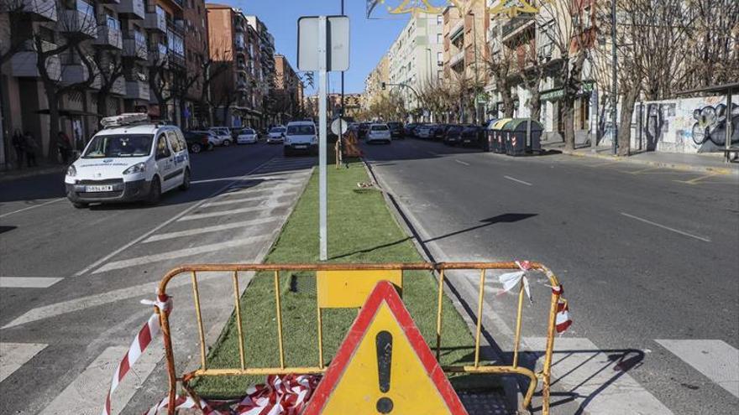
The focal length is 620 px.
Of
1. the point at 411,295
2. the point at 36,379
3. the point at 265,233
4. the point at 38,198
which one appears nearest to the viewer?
the point at 36,379

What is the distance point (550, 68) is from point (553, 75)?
0.56 meters

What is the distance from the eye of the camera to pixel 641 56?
1203 inches

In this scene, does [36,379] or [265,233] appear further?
[265,233]

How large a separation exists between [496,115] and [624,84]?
29986 mm

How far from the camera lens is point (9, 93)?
31125mm

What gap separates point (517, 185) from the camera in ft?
54.9

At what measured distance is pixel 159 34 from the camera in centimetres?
5528

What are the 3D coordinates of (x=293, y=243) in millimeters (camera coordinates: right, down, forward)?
(-1075, 511, 8789)

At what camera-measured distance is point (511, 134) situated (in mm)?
31609

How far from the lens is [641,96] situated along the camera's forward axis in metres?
35.3

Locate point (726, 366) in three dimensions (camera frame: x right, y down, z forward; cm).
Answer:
(265, 119, 461)

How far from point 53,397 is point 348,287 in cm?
225

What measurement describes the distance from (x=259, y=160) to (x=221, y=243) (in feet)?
68.1

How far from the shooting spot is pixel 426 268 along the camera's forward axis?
3.65 m

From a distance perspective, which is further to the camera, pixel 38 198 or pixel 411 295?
pixel 38 198

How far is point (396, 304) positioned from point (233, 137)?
58.0 m

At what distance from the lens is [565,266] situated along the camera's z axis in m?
7.67

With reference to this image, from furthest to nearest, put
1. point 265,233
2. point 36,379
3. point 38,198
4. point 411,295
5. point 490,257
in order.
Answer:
point 38,198
point 265,233
point 490,257
point 411,295
point 36,379

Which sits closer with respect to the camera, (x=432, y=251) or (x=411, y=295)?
(x=411, y=295)

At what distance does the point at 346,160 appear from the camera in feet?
89.2

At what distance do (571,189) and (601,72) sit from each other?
2291 centimetres

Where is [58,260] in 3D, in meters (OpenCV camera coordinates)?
(-4.23, 0.72, 8.45)
